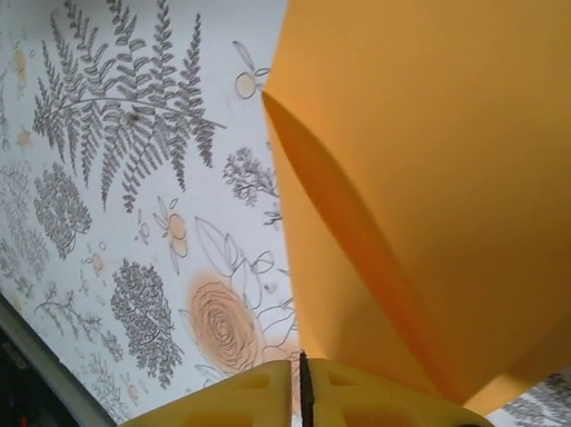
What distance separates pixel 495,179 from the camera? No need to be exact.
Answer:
9 cm
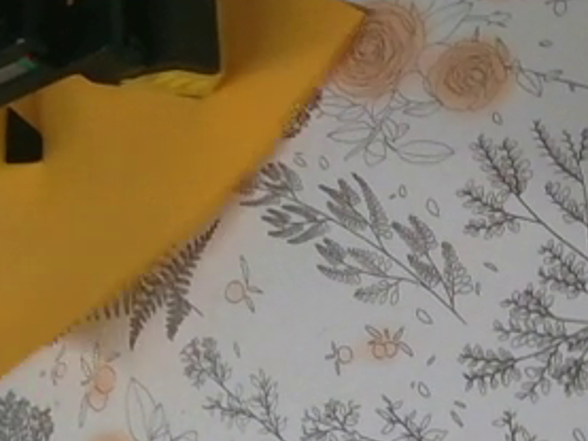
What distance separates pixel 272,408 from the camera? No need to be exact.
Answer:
29 cm
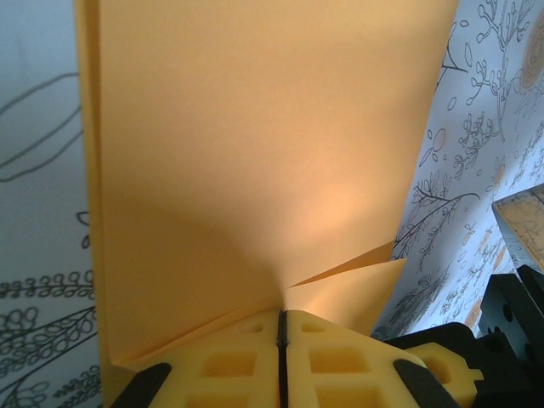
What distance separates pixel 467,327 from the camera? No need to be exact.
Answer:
12 cm
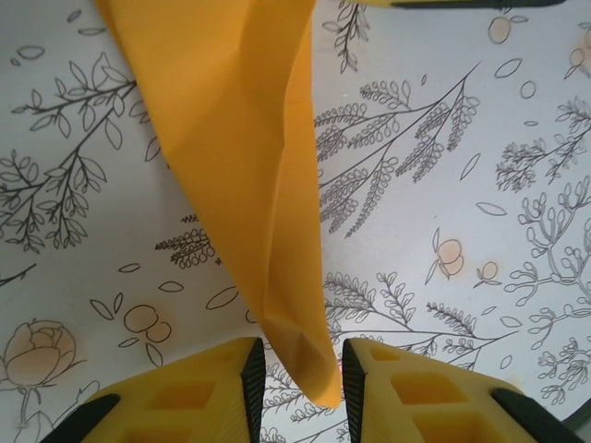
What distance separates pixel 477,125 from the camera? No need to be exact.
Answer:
12 cm
